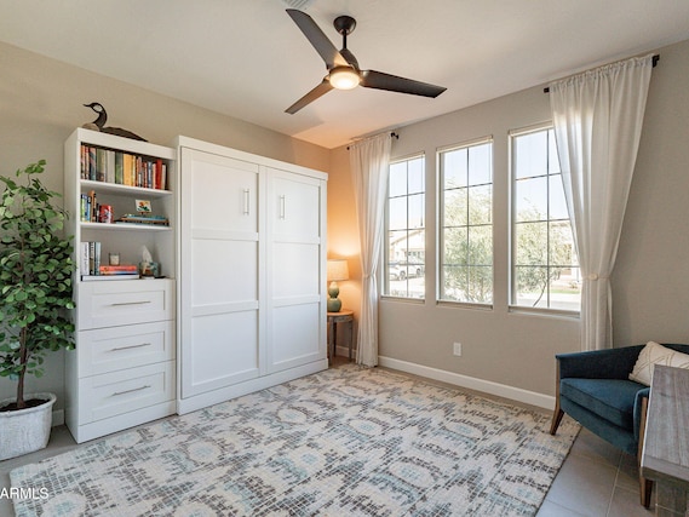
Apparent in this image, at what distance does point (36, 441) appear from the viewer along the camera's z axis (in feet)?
7.60

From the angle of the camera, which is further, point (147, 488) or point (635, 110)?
point (635, 110)

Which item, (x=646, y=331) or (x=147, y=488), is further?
(x=646, y=331)

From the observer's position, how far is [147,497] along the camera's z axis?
6.11 feet

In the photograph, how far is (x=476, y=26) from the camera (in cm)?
224

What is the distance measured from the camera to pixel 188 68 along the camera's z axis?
280 centimetres

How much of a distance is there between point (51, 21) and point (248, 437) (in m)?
3.09

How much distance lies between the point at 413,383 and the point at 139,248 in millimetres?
2916

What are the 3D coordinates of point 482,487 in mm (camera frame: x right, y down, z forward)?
(781, 1294, 1938)

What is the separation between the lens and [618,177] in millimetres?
2539

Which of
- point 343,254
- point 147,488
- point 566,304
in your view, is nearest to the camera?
point 147,488

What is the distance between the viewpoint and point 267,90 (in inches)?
124

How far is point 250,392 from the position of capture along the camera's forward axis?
3.33 meters

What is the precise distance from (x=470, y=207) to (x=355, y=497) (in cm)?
275

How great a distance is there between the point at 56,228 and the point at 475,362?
363 cm

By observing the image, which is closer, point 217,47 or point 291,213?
point 217,47

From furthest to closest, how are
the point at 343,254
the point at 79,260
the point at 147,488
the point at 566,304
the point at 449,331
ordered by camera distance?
the point at 343,254
the point at 449,331
the point at 566,304
the point at 79,260
the point at 147,488

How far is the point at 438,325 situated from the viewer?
3680mm

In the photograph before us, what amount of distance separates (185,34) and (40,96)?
50.5 inches

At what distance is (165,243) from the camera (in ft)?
9.91

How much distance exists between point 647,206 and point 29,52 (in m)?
4.70

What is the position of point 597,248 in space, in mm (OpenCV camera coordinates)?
(1958, -74, 2641)

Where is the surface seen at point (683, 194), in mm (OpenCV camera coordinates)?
(2366, -447, 2374)
